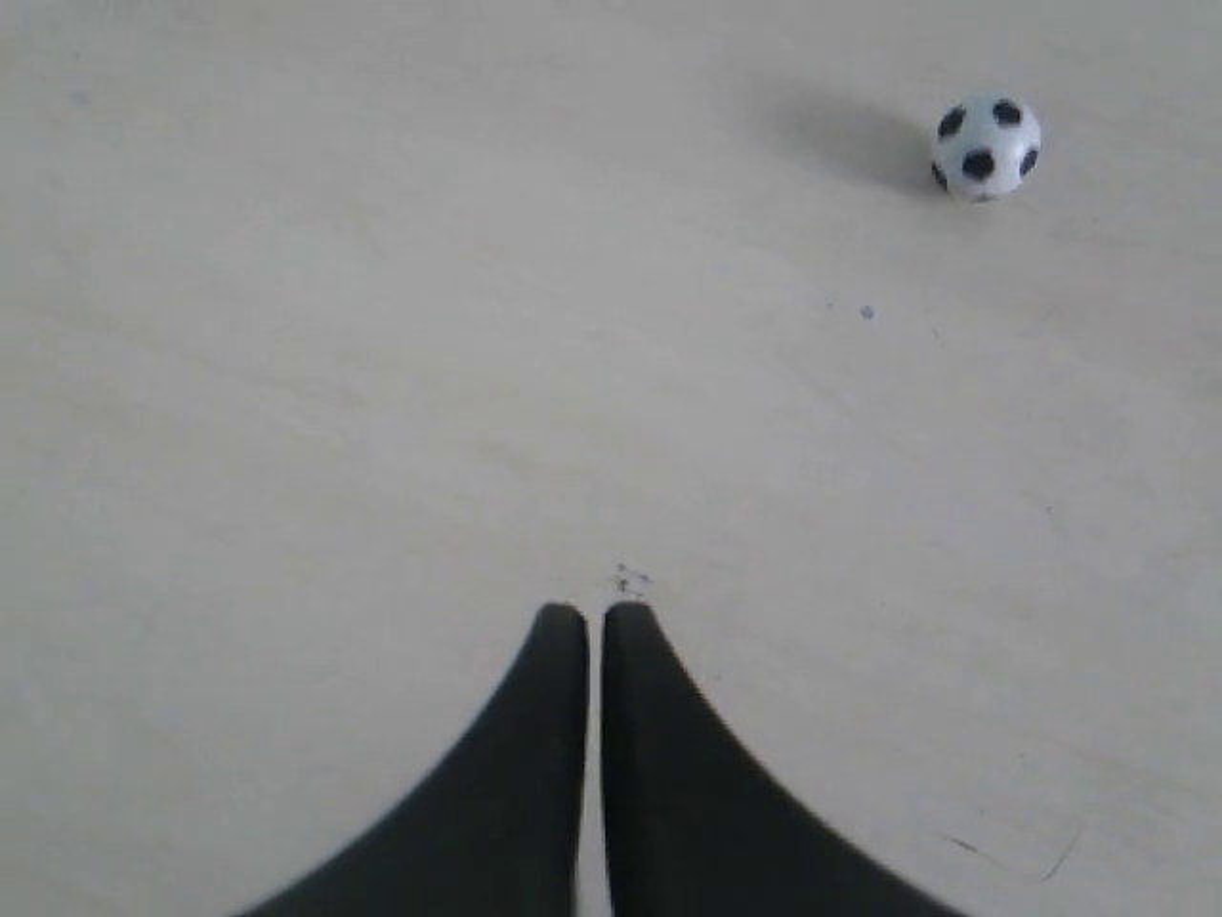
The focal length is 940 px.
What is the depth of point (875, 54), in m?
0.382
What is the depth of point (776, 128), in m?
0.369
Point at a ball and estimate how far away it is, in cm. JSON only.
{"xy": [988, 146], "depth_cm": 32.7}
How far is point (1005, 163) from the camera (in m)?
0.329
